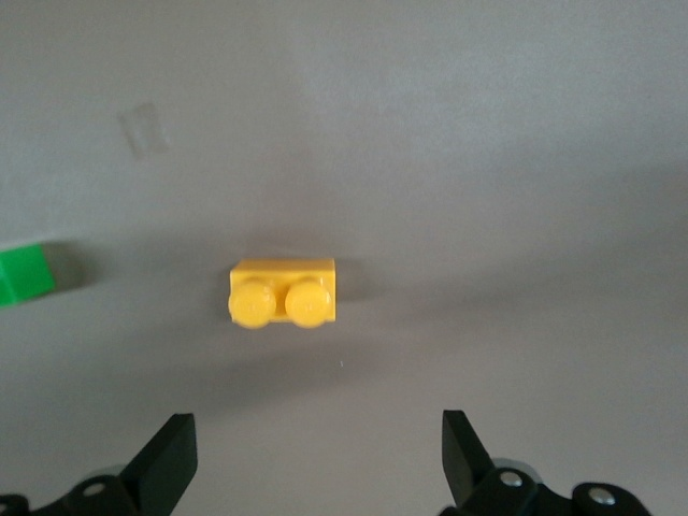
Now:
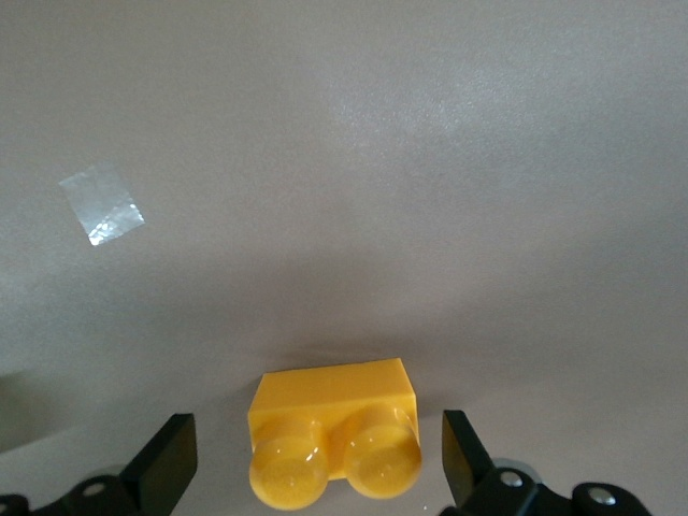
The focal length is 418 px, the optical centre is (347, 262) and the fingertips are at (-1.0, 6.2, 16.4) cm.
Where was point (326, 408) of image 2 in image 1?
[279, 275]
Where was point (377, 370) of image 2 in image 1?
[316, 261]
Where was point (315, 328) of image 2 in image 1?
[279, 231]
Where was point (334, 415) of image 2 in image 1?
[284, 279]
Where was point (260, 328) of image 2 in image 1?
[243, 227]
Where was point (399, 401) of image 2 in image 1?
[324, 275]
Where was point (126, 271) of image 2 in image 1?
[156, 179]
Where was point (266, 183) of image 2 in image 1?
[255, 130]
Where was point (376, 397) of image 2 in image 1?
[311, 271]
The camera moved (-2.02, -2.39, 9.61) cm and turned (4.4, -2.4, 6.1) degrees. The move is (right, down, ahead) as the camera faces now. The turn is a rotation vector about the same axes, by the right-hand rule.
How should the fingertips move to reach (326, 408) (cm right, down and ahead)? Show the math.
In image 1: (279, 275)
Lens distortion: small
With the camera's turn undone = (279, 275) rotated by (-4.4, 2.4, -6.1) degrees = (300, 313)
Shift in y = 313 - 408 = -95 px
Pixels from centre = 313 - 262 = 51 px
Depth = (focal length * move down - pixels from centre * move ahead) / shift = (418 * (-2.39) - 51 * 9.61) / (-95) = (-999.02 - 490.11) / (-95) = -1489.13 / (-95) = 15.7 cm
Right of the camera = (x - centre x) * depth / focal length = (326 - 347) * 15.7 / 418 = -0.8 cm
Down from the camera = (y - centre y) * depth / focal length = (408 - 262) * 15.7 / 418 = 5.5 cm
Offset = (right, down, depth) - fingertips = (-0.8, 5.5, 15.7) - (-1.0, 6.2, 16.4) = (0.2, -0.7, -0.7) cm
Is that point where the fingertips would close? yes
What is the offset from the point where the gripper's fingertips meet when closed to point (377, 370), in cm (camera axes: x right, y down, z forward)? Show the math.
In image 1: (316, 261)
Lens distortion: small
With the camera's turn undone = (316, 261) rotated by (-4.4, 2.4, -6.1) degrees = (335, 295)
Shift in y = 295 - 370 = -75 px
Pixels from centre = 295 - 262 = 33 px
Depth = (focal length * move down - pixels from centre * move ahead) / shift = (418 * (-2.39) - 33 * 9.61) / (-75) = (-999.02 - 317.13) / (-75) = -1316.15 / (-75) = 17.5 cm
Right of the camera = (x - centre x) * depth / focal length = (377 - 347) * 17.5 / 418 = 1.3 cm
Down from the camera = (y - centre y) * depth / focal length = (370 - 262) * 17.5 / 418 = 4.5 cm
Offset = (right, down, depth) - fingertips = (1.3, 4.5, 17.5) - (-1.0, 6.2, 16.4) = (2.3, -1.7, 1.1) cm
Is that point where the fingertips would close? maybe
